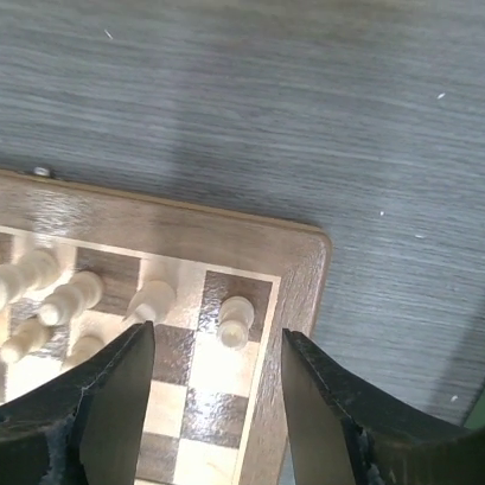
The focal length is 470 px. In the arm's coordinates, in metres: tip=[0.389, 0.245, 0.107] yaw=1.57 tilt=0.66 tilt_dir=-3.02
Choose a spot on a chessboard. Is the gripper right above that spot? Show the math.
Chessboard: pixel (212, 447)
Where the gripper would land: (229, 297)
Error right in the picture ≈ -0.009 m
Error up in the picture ≈ -0.082 m
Picture right, in the arm's axes = (cos(yaw), sin(yaw)) = (cos(1.57), sin(1.57)) = (0.001, 1.000)
Picture up, in the arm's axes = (-sin(yaw), cos(yaw)) = (-1.000, 0.001)
Move = error right × picture right + error up × picture up = -0.009 × (0.001, 1.000) + (-0.082) × (-1.000, 0.001) = (0.082, -0.009) m
New position = tip + move = (0.389, 0.245) + (0.082, -0.009) = (0.471, 0.236) m
Length of the move = √(0.082² + (-0.009)²) = 0.082 m
Lined up (within 0.02 m)? 0.082 ≥ 0.02, so no
